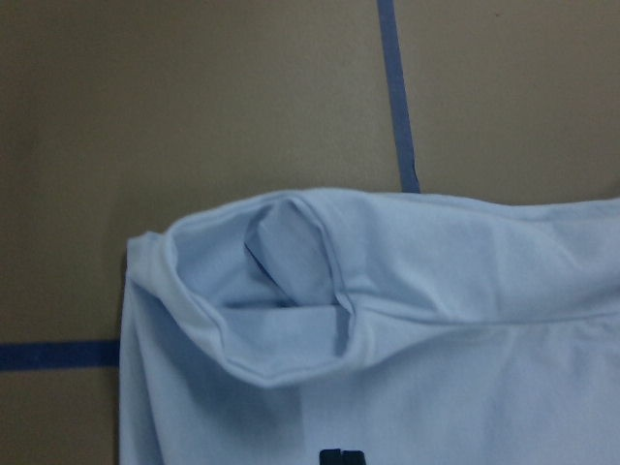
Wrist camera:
Determine the distance from the point at (133, 157) to the point at (406, 199). Use millimeters.
Answer: Looks like 129 mm.
Between the point at (150, 428) and the point at (406, 199), which is further from where the shot was taken?
Answer: The point at (406, 199) lies farther out.
Give me the direct distance from the point at (488, 349) to the point at (249, 18). Use millimeters.
Answer: ~205 mm
distance camera the point at (488, 349)
Use millimeters.
Answer: I'd say 215 mm.
please estimate depth for the point at (133, 157)
Use millimeters.
Answer: About 202 mm from the camera.
Based on this photo, what's the distance between the point at (574, 372) and the point at (143, 88)? Use millimeters.
Answer: Around 250 mm, point to point.
Could you estimate how far the point at (143, 88) is from the camera? Use millimeters.
Answer: Somewhere near 212 mm.
